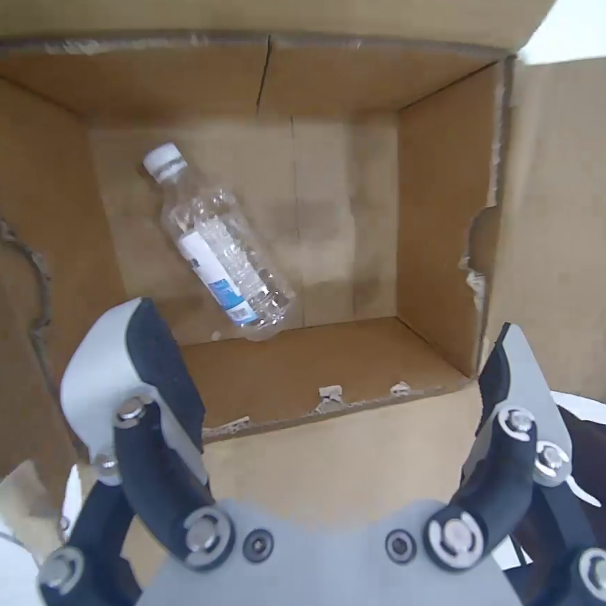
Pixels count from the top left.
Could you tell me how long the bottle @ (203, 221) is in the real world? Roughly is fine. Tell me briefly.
Estimated 19cm.
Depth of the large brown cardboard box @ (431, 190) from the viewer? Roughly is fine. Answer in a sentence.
Its depth is about 30cm.
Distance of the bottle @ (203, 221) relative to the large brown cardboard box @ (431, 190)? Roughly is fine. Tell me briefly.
Close to 20cm.
